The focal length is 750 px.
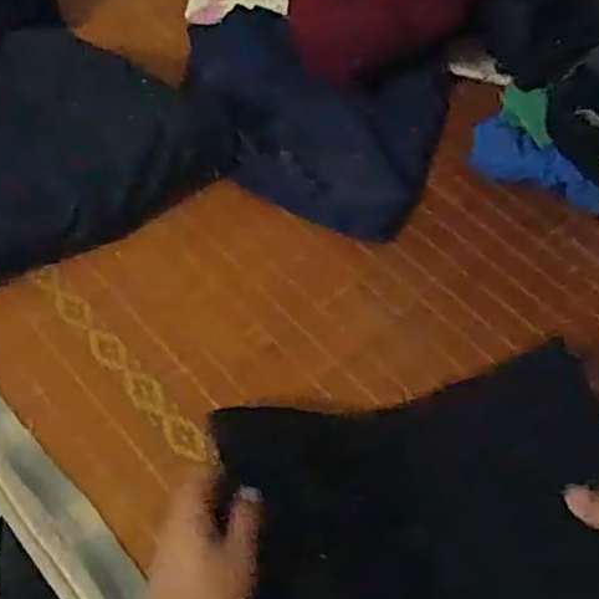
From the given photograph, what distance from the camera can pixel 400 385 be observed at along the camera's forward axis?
2.329 feet

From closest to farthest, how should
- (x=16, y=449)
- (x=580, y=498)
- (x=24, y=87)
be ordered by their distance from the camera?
(x=580, y=498), (x=16, y=449), (x=24, y=87)

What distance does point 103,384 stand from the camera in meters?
0.691

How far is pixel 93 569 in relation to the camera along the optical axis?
23.39 inches

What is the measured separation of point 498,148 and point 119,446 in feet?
1.618

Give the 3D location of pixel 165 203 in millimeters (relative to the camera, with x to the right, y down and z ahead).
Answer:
(-144, -102, 795)

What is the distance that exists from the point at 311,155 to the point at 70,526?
45.5 cm

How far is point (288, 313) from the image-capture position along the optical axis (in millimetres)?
741

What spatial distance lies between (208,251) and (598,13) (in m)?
0.432

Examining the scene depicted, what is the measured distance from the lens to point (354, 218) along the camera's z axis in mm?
821

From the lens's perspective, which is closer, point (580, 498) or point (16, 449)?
point (580, 498)

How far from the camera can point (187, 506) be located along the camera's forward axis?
51.3cm

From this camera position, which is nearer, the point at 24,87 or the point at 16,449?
the point at 16,449

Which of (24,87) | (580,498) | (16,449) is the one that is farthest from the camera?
(24,87)

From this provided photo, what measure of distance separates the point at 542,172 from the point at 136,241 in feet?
1.388

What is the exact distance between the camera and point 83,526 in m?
0.614

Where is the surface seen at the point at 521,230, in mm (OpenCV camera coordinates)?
(239, -75, 833)

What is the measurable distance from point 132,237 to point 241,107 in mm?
190

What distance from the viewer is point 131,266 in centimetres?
75.9

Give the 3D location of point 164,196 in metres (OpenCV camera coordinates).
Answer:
(-0.145, -0.109, 0.796)

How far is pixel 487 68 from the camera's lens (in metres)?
0.932

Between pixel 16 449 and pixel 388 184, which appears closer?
pixel 16 449

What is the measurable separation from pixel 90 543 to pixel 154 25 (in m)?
0.652
